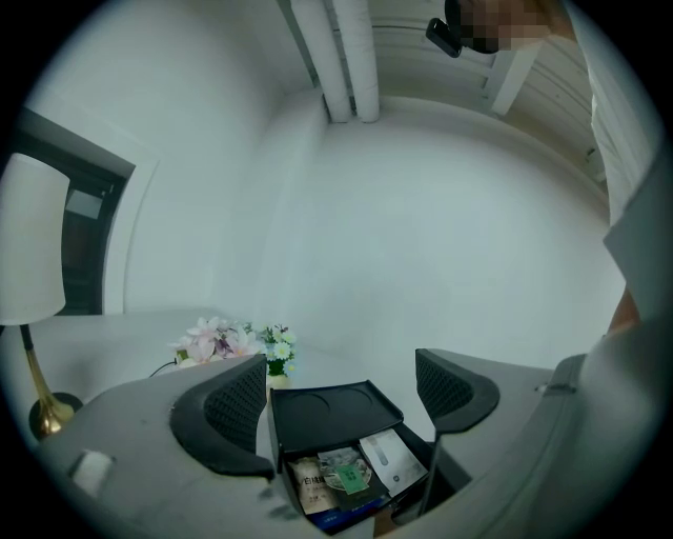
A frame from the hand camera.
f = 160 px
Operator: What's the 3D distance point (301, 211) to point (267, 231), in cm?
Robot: 29.7 cm
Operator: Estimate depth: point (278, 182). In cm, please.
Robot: 81.9 cm
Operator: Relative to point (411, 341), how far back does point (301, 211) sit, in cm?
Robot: 21.9 cm
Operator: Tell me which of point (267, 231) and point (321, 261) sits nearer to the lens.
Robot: point (267, 231)
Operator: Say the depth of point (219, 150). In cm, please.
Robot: 66.7 cm
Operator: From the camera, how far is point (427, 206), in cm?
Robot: 82.2 cm
